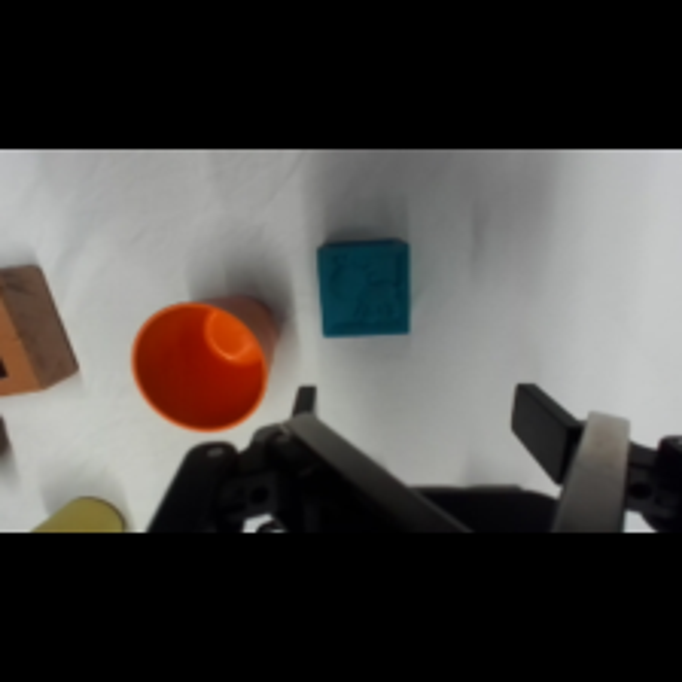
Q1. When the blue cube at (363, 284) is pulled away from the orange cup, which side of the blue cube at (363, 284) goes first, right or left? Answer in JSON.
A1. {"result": "right"}

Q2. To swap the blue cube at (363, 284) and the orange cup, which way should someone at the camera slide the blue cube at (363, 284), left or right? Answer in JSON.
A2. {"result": "left"}

